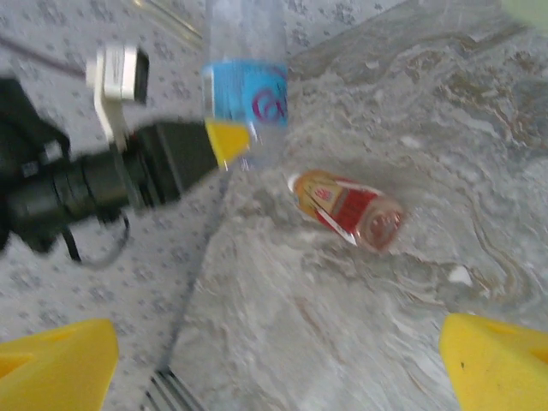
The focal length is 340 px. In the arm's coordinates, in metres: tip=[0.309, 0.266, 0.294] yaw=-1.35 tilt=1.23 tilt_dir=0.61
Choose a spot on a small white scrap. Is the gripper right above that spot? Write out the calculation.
Small white scrap: at (459, 275)
Going straight down, the gripper lands: right of the picture
Gap right in the picture ≈ -0.034 m
Gap up in the picture ≈ 0.105 m
Picture right, in the arm's axes = (cos(yaw), sin(yaw)) = (cos(-1.35), sin(-1.35)) = (0.219, -0.976)
Picture up, in the arm's axes = (-sin(yaw), cos(yaw)) = (0.976, 0.219)
Move = gap right × picture right + gap up × picture up = -0.034 × (0.219, -0.976) + 0.105 × (0.976, 0.219) = (0.095, 0.056) m
New position = tip + move = (0.309, 0.266) + (0.095, 0.056) = (0.404, 0.322) m
Length of the move = √(0.095² + 0.056²) = 0.110 m
Lined up (within 0.02 m)? 0.110 ≥ 0.02, so no
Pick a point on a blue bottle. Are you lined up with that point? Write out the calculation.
Blue bottle: at (247, 94)
Going straight down, the gripper lands: right of the picture
Gap right in the picture ≈ -0.064 m
Gap up in the picture ≈ 0.199 m
Picture right, in the arm's axes = (cos(yaw), sin(yaw)) = (cos(-1.35), sin(-1.35)) = (0.219, -0.976)
Picture up, in the arm's axes = (-sin(yaw), cos(yaw)) = (0.976, 0.219)
Move = gap right × picture right + gap up × picture up = -0.064 × (0.219, -0.976) + 0.199 × (0.976, 0.219) = (0.180, 0.106) m
New position = tip + move = (0.309, 0.266) + (0.180, 0.106) = (0.489, 0.372) m
Length of the move = √(0.180² + 0.106²) = 0.209 m
Lined up (within 0.02 m)? 0.209 ≥ 0.02, so no
